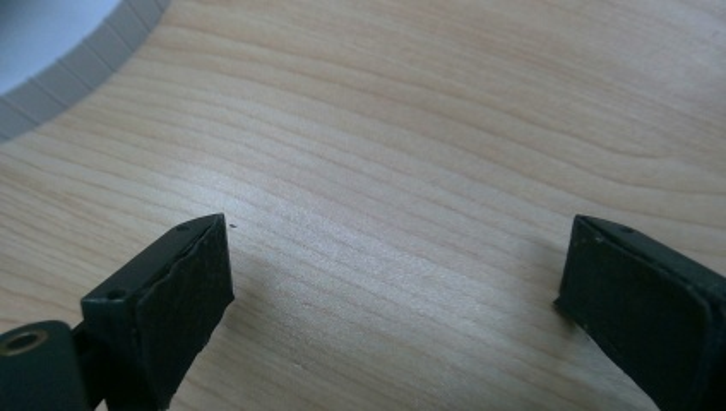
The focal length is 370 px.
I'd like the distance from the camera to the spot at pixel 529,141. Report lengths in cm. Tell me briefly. Approximately 11.7 cm.
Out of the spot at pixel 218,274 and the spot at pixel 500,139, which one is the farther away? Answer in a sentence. The spot at pixel 500,139 is further away.
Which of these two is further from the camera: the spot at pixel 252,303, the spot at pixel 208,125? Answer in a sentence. The spot at pixel 208,125 is farther.
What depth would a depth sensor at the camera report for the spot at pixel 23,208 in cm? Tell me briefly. About 11.6 cm.
